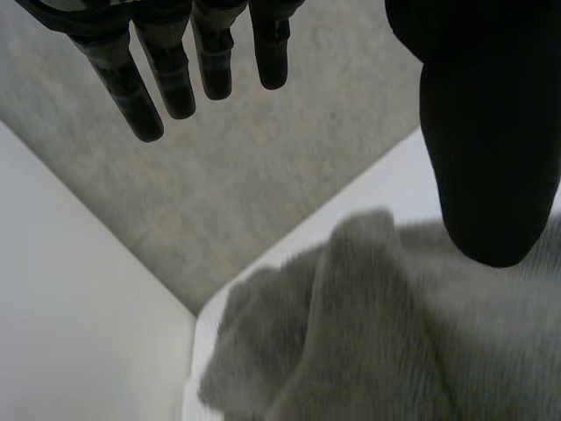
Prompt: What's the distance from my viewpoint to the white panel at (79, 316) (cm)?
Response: 32.5 cm.

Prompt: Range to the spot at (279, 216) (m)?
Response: 0.532 m.

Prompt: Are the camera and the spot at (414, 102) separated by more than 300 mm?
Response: Yes.

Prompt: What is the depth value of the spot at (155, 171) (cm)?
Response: 48.8 cm.

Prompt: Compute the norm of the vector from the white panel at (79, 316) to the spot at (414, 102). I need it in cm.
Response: 52.8 cm.

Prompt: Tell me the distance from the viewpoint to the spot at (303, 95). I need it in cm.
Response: 50.3 cm.

